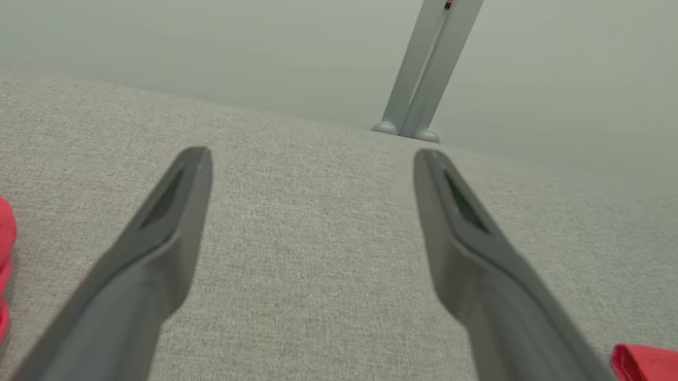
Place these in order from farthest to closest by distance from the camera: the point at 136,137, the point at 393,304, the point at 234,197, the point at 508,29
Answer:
the point at 508,29, the point at 136,137, the point at 234,197, the point at 393,304

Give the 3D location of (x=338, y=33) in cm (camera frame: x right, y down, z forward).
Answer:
(0.0, -21.8, 68.2)

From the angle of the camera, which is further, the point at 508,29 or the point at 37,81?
the point at 508,29

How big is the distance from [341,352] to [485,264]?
0.173 meters

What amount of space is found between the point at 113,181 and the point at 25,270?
77 mm

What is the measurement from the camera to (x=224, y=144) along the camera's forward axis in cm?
35.5

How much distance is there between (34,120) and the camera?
32.0 centimetres

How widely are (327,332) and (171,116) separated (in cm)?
21.5

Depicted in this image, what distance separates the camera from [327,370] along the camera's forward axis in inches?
9.08

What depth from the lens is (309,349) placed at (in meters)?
0.235

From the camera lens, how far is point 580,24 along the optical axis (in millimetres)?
713

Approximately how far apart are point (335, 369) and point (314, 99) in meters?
0.551

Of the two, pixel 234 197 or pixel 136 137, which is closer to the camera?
pixel 234 197

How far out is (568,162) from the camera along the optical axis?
2.794 feet

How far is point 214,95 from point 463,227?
0.678 meters

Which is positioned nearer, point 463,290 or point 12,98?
point 463,290

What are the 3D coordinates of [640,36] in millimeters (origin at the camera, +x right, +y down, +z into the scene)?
(430, -221, 734)

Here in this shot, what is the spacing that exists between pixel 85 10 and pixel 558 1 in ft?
2.114

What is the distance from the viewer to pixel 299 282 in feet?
0.868

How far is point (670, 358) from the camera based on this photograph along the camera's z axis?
0.278 metres

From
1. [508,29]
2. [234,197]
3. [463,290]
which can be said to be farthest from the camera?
[508,29]

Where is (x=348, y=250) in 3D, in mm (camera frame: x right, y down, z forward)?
(5, 34, 294)

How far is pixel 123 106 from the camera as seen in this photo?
1.216 ft
